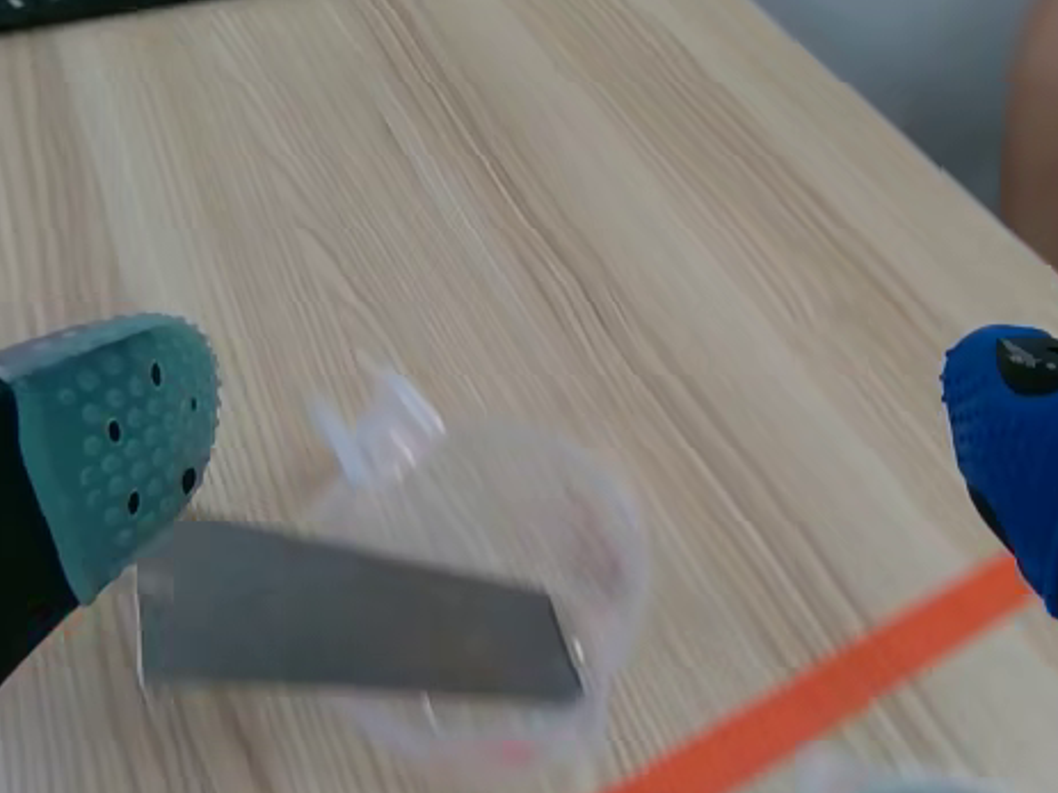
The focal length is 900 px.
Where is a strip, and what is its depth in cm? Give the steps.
Position in the image: (727, 755)
Endpoints: (730, 717), (762, 769)
Span in pixels = sqrt((762 - 730)^2 + (769 - 717)^2) = 61 px
Physical span ≈ 1.9 cm
Distance = focal length * physical span / span in pixels = 900 * 1.9 / 61 = 28.0 cm
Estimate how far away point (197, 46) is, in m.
0.50
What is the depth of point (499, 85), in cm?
50.2
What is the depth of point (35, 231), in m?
0.40
